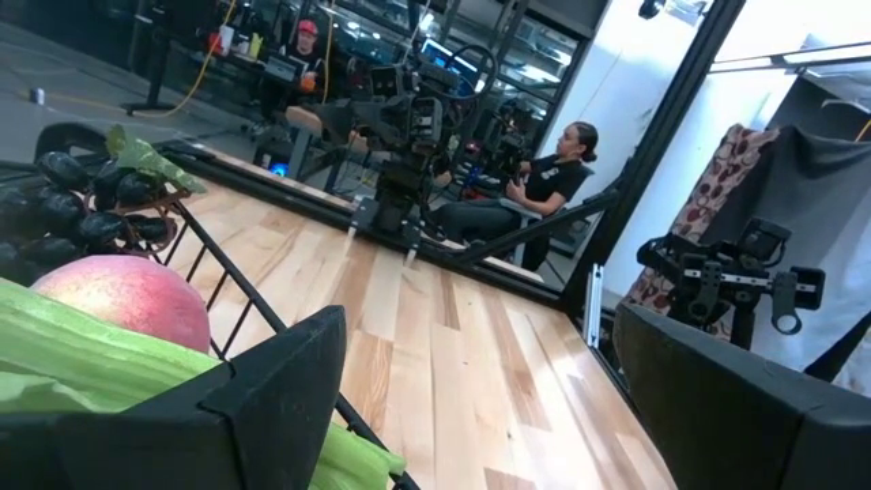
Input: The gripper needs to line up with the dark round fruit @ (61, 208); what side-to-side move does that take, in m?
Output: 0.187 metres to the left
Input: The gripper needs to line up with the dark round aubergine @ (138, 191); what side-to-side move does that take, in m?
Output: 0.161 metres to the left
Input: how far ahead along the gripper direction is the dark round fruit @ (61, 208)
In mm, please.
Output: 100 millimetres
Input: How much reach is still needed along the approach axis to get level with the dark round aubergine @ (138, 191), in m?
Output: 0.117 metres
